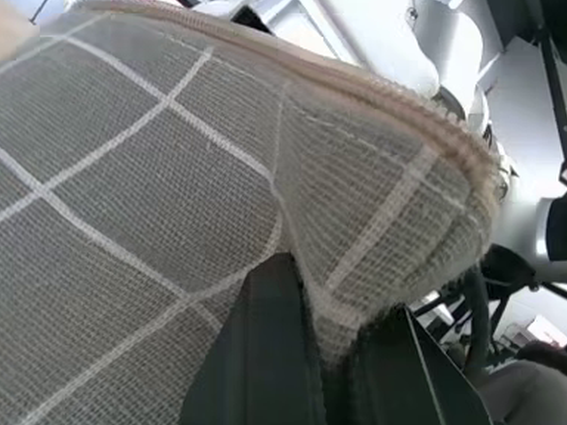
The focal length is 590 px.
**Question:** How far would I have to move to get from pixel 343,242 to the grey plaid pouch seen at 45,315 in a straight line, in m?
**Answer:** 0.058 metres

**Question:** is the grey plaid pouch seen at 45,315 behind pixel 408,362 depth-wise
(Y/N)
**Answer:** Y

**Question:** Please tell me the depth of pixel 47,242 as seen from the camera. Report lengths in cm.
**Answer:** 11.2 centimetres

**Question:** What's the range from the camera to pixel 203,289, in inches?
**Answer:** 4.1 inches

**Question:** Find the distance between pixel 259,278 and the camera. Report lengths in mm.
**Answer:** 73 millimetres

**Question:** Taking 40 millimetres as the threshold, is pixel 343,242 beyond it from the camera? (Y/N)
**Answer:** Y

